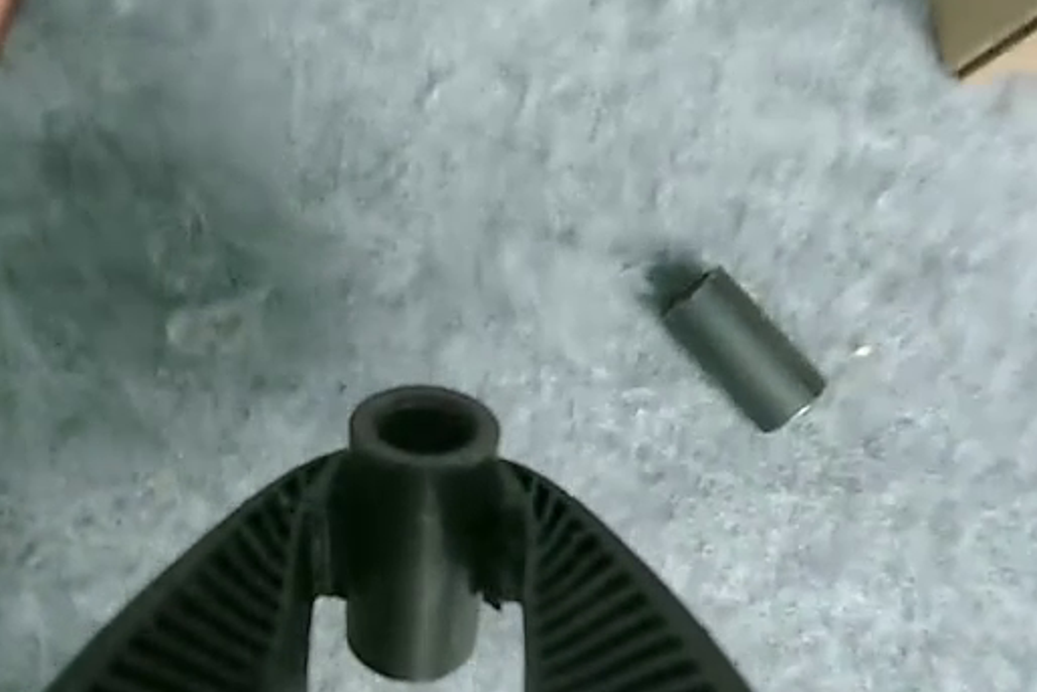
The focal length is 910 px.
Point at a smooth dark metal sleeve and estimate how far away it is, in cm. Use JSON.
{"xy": [715, 319], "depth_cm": 19.0}
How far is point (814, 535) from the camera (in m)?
0.199
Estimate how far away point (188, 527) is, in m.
0.190
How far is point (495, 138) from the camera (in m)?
0.208
